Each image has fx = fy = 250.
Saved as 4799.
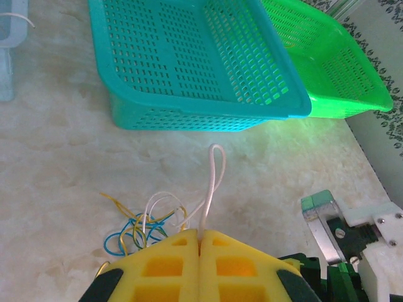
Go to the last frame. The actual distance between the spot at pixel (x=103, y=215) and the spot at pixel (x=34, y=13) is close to 26.6 centimetres.
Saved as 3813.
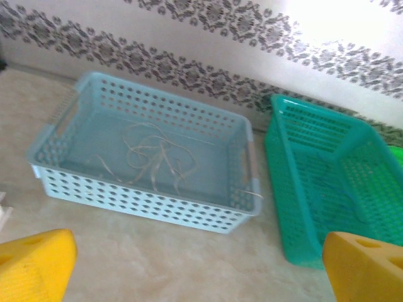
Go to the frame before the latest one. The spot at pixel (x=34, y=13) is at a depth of 30.3 centimetres.
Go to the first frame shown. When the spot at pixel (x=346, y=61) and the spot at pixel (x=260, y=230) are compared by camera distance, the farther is the spot at pixel (x=346, y=61).
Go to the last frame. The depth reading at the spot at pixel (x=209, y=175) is 44.6 centimetres.
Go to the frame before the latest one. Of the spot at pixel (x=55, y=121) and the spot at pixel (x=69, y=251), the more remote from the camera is the spot at pixel (x=55, y=121).
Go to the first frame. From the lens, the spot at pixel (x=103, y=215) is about 24.0 centimetres away.
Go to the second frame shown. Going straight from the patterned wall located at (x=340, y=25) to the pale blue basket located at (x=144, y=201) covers 45.8 centimetres.
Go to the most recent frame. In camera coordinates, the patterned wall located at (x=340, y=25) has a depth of 44.5 centimetres.
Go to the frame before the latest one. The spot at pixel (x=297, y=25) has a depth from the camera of 55.7 centimetres.
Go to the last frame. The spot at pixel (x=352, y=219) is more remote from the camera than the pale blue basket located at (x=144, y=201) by 16.7 centimetres.
